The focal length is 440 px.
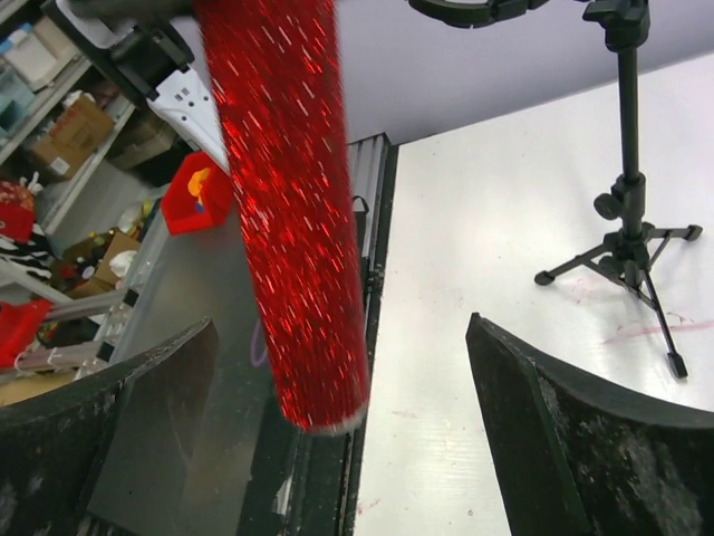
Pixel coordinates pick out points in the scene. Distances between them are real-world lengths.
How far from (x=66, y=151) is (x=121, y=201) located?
0.632 m

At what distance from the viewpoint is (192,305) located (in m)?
0.770

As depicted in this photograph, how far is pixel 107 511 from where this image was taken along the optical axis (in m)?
0.084

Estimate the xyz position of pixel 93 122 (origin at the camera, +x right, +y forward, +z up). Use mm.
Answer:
(-1349, 2189, 748)

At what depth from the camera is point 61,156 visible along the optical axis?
6.748ft

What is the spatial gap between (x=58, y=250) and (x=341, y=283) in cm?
255.5

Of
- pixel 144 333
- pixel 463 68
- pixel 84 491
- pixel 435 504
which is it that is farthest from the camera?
pixel 144 333

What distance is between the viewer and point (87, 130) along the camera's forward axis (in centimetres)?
216.6

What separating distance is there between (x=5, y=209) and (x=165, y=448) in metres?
2.117

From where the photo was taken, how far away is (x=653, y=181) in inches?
19.86

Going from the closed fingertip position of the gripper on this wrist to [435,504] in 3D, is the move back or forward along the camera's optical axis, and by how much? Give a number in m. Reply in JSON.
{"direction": "forward", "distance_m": 0.266}

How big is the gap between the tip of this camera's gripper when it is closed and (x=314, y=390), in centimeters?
2.6

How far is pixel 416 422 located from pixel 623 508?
42.4 centimetres

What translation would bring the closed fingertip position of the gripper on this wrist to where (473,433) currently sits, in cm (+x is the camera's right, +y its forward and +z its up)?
(12.0, 28.7, -14.3)

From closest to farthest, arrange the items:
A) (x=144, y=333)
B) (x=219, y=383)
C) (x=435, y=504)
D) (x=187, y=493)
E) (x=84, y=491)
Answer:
(x=84, y=491) < (x=435, y=504) < (x=187, y=493) < (x=219, y=383) < (x=144, y=333)

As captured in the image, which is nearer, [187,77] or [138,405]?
[138,405]

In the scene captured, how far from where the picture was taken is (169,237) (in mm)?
945

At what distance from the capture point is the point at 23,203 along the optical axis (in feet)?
5.907

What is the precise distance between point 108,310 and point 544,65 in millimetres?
896

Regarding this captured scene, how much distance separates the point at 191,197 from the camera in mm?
918

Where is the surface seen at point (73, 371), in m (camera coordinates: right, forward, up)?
(-0.564, 0.852, -0.198)

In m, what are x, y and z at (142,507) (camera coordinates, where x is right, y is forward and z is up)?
(-0.049, 0.097, -0.053)

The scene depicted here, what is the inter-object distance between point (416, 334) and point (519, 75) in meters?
0.452

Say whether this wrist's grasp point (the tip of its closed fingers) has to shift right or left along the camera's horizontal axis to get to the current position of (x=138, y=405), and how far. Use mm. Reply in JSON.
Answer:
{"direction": "left", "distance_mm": 43}

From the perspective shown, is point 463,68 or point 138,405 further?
point 463,68

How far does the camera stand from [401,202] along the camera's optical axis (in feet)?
2.228

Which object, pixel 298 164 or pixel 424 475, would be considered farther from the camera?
pixel 424 475
